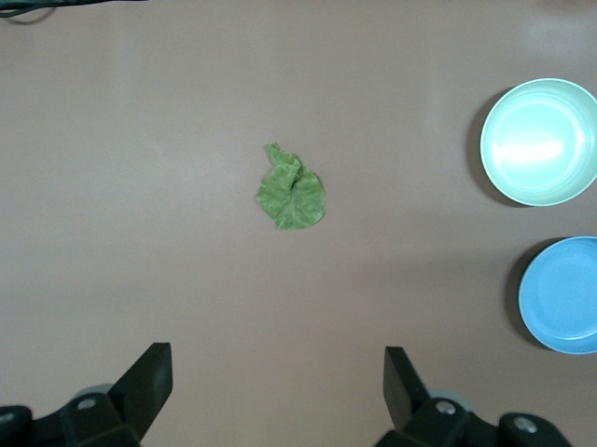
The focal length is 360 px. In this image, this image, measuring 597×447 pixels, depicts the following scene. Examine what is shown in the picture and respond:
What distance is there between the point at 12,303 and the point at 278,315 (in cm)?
48.2

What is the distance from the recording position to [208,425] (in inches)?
25.78

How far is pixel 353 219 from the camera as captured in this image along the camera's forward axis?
0.610 metres

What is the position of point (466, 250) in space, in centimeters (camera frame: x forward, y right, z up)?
(60.7, 27.9, -4.0)

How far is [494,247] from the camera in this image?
0.604 meters

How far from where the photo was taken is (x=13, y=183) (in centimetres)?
62.7

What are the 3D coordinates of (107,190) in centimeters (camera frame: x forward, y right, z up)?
(62.2, -33.5, 6.4)

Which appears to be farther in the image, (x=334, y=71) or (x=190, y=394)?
(x=190, y=394)

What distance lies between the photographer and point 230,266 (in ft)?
2.054

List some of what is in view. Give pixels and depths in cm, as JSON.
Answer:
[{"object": "mint green plate", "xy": [541, 140], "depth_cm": 57.6}, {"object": "wrinkly green lettuce", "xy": [293, 191], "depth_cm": 60.7}, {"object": "blue plate", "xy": [562, 293], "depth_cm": 59.6}]

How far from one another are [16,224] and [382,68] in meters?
0.687

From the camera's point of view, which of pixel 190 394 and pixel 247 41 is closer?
pixel 247 41

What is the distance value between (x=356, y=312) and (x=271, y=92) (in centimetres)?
39.8

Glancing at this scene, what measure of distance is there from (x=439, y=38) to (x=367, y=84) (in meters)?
0.135

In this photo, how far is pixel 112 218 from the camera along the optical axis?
0.626m

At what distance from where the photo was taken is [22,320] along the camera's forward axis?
65.0 centimetres

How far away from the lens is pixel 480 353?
62.2cm
